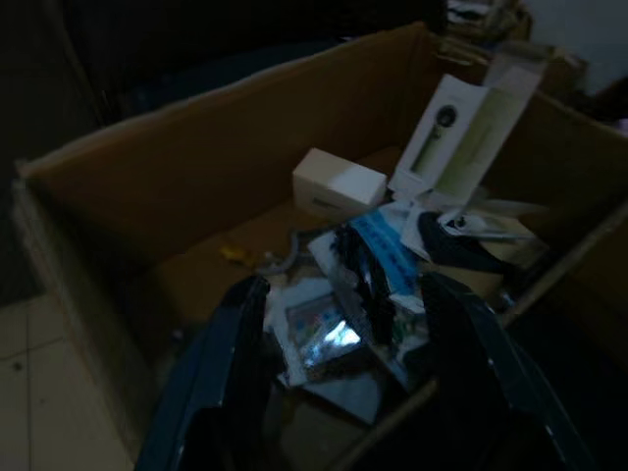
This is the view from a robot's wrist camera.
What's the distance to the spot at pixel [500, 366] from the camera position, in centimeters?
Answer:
That's 7.3 cm.
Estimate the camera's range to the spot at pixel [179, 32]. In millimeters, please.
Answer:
Roughly 372 mm from the viewpoint.
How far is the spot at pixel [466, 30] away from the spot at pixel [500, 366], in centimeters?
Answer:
I'd say 108.8 cm.
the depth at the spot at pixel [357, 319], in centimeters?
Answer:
34.2 cm from the camera.
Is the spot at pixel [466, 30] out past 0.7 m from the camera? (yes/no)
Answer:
yes
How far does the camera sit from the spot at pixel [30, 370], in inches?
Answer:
It's about 29.7 in away.
